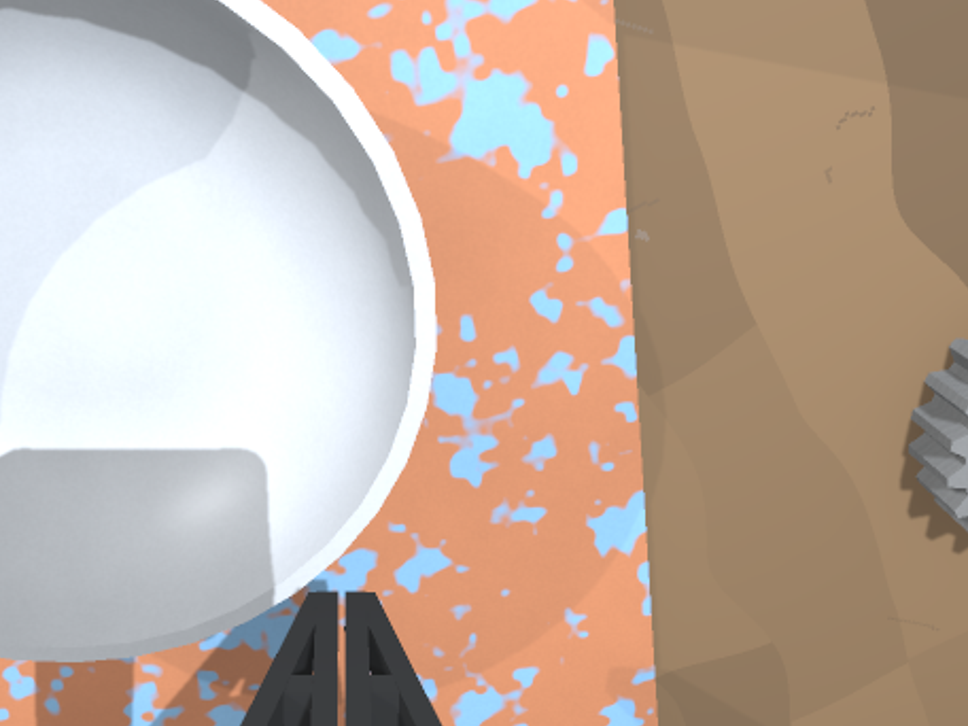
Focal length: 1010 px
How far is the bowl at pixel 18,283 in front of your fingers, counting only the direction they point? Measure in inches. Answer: 1.4
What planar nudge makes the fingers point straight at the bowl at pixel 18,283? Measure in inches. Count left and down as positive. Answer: 2.1, -1.5
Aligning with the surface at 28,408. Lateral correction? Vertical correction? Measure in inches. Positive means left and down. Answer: 2.1, -0.6
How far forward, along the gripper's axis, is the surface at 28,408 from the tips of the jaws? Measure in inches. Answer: 1.4
